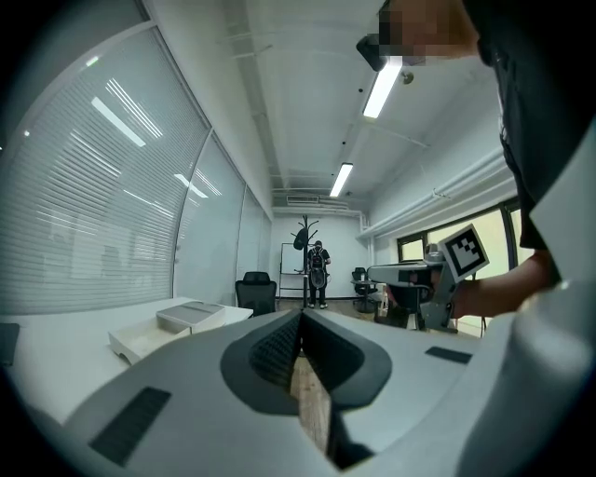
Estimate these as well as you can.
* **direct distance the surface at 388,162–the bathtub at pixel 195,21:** no bathtub in this image
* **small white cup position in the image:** no small white cup visible
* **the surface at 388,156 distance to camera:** 2.39 meters
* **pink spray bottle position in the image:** no pink spray bottle visible
